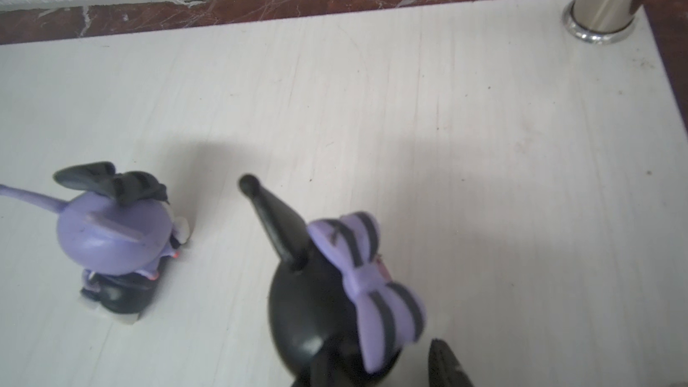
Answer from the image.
Query: Does the purple figurine located at x=118, y=228 sit on the left-hand side of the gripper in this picture? Yes or no?
Result: Yes.
Query: I want to know how far the purple figurine located at x=118, y=228 is from the camera.
Result: Around 9.9 centimetres.
